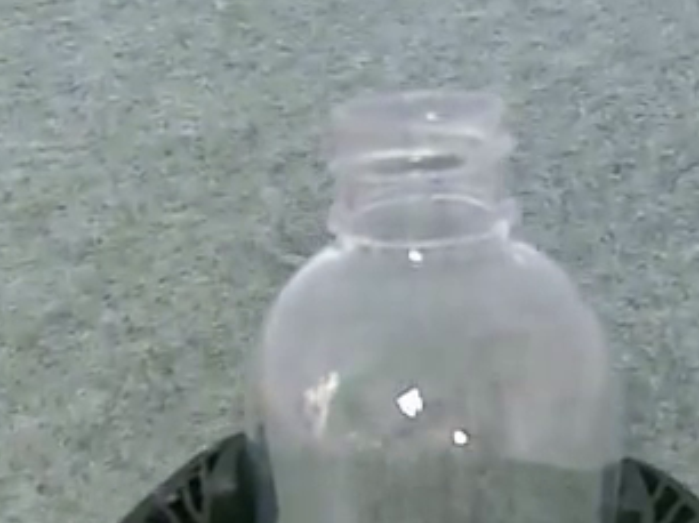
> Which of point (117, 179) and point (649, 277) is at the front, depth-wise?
Point (649, 277).
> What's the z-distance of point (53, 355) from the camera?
12.2 inches.
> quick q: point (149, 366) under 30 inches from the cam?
Yes.
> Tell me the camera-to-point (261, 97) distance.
14.5 inches.
